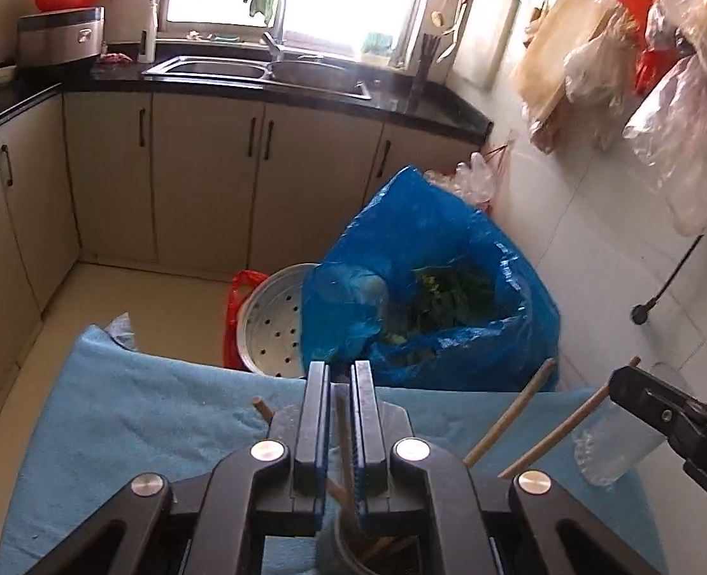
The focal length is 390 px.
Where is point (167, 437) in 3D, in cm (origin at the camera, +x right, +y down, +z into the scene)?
(-16.8, 13.9, 31.1)

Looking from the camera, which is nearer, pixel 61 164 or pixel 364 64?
pixel 61 164

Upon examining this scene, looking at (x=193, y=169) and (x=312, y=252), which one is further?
(x=312, y=252)

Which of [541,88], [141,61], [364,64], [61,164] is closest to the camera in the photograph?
[541,88]

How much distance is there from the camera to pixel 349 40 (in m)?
1.460

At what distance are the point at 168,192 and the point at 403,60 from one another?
43.81 inches

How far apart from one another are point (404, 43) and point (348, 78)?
0.509 metres

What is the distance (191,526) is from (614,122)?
2.715 ft

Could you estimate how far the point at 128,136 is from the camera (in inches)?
41.32

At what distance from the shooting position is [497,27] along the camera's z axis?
3.351 ft

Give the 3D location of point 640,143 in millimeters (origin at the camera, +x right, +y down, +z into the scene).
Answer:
(411, -198, 419)

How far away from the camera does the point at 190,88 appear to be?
98.1 cm

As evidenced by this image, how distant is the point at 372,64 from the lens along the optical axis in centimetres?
148.6

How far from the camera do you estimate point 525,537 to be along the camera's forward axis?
56mm

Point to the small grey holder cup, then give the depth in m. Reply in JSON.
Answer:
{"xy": [369, 563], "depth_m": 0.198}

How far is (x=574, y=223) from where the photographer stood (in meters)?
0.743

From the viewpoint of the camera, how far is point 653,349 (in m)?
0.504

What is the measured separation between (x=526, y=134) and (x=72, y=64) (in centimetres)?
143.5
